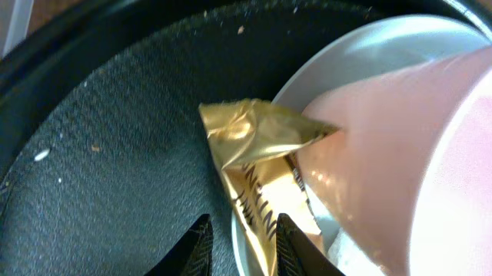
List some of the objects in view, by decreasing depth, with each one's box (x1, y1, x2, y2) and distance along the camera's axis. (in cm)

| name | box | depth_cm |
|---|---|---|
| white plate | [231, 15, 491, 276] | 12.3 |
| black round tray | [0, 0, 492, 275] | 11.4 |
| gold foil wrapper | [199, 100, 338, 276] | 8.6 |

